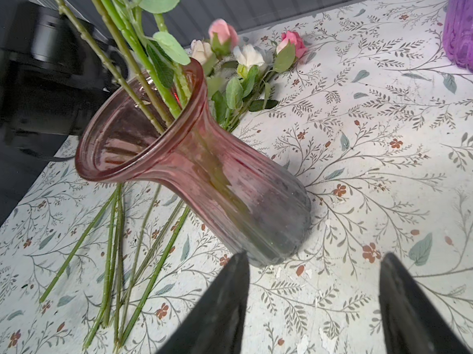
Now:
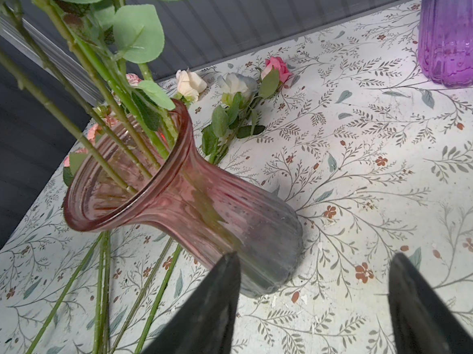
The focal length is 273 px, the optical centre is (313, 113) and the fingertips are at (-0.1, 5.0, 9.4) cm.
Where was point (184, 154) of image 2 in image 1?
[197, 113]
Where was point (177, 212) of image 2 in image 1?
[186, 172]
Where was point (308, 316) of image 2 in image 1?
[312, 290]
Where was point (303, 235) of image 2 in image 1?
[311, 211]
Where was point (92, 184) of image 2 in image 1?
[104, 138]
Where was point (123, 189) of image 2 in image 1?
[135, 146]
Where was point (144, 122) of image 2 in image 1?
[158, 78]
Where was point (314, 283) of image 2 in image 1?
[320, 258]
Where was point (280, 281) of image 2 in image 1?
[286, 253]
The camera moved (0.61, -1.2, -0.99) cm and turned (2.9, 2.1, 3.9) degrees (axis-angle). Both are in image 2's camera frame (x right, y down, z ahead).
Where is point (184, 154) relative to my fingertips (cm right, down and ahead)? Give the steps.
In image 1: (197, 113)
Lens distortion: small, but non-square pixels can throw off triangulation
Depth: about 17.9 cm
Right of the camera: about -8.5 cm
Down from the camera: about 2.5 cm
Offset = (right, down, depth) - fingertips = (-8.5, 2.5, 17.9) - (-0.1, 5.0, 9.4) = (-8.4, -2.5, 8.5) cm
Between the fingers? no
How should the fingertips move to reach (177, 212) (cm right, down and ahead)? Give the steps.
In image 1: (186, 172)
Lens distortion: small, but non-square pixels can throw off triangulation
Depth: about 19.1 cm
Right of the camera: about -9.6 cm
Down from the camera: about 6.5 cm
Offset = (right, down, depth) - fingertips = (-9.6, 6.5, 19.1) - (-0.1, 5.0, 9.4) = (-9.5, 1.5, 9.7) cm
Between the fingers? no
